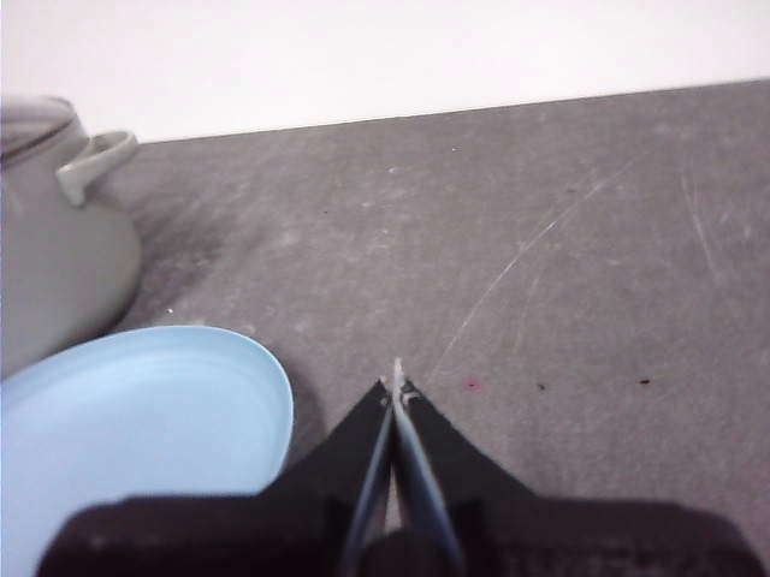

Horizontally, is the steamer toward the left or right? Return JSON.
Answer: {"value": "left"}
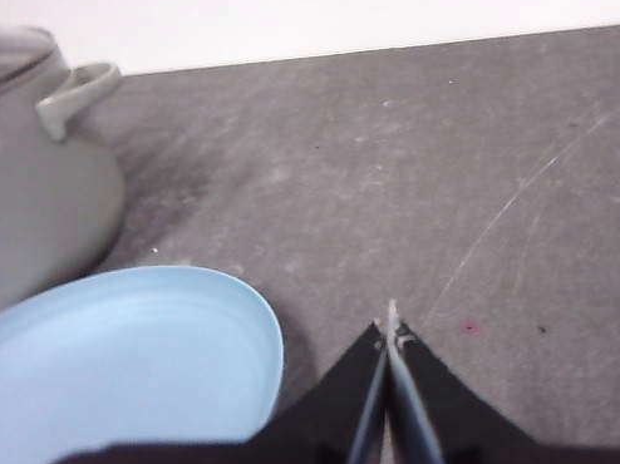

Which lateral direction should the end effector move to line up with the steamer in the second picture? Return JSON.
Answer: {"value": "left"}
